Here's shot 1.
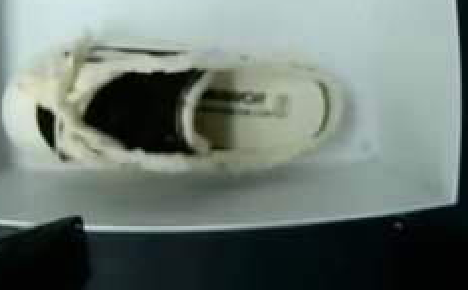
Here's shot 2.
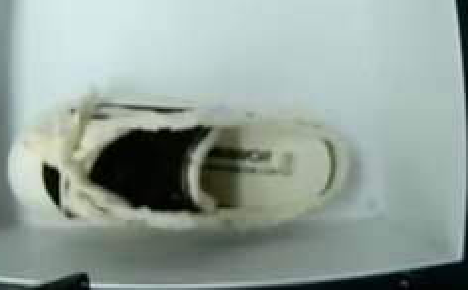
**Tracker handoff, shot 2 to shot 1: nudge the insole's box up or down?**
Up

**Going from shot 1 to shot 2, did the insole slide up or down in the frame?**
Down

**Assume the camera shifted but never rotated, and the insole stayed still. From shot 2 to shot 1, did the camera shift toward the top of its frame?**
No

